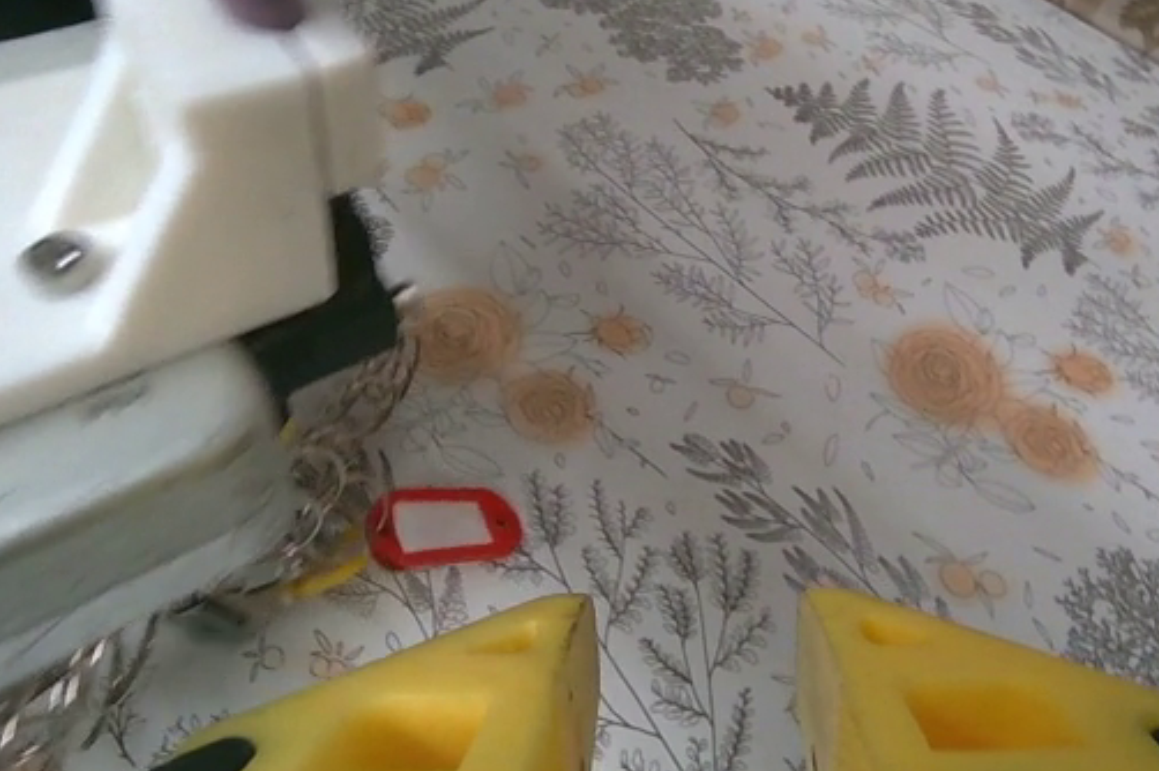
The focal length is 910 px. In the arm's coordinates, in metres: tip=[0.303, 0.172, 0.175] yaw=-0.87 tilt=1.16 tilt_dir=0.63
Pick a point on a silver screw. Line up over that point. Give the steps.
Silver screw: at (51, 259)
Going straight down, the gripper lands: below the picture
Gap right in the picture ~ -0.063 m
Gap up in the picture ~ 0.020 m
Picture right, in the arm's axes = (cos(yaw), sin(yaw)) = (cos(-0.87), sin(-0.87)) = (0.645, -0.764)
Picture up, in the arm's axes = (-sin(yaw), cos(yaw)) = (0.764, 0.645)
Move = gap right * picture right + gap up * picture up = -0.063 * (0.645, -0.764) + 0.020 * (0.764, 0.645) = (-0.025, 0.061) m
Target = tip + move = (0.303, 0.172) + (-0.025, 0.061) = (0.278, 0.233) m
Distance to move = sqrt((-0.025)**2 + 0.061**2) = 0.066 m
Lined up before moving (within 0.02 m)? 0.066 >= 0.02, so no
